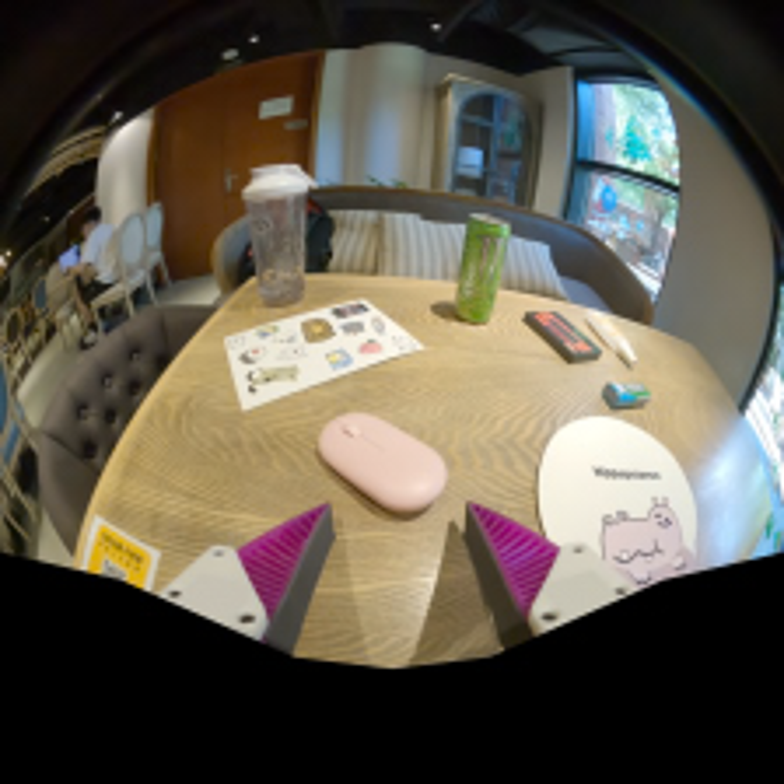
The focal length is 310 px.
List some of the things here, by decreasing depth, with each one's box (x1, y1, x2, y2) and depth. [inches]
1. striped pillow: [329, 210, 378, 273], 46.3 in
2. striped pillow: [378, 214, 570, 301], 41.6 in
3. green can: [455, 214, 511, 326], 13.3 in
4. sticker sheet: [224, 301, 424, 410], 12.7 in
5. clear plastic tumbler: [242, 164, 315, 308], 12.2 in
6. pink computer mouse: [318, 413, 448, 514], 8.6 in

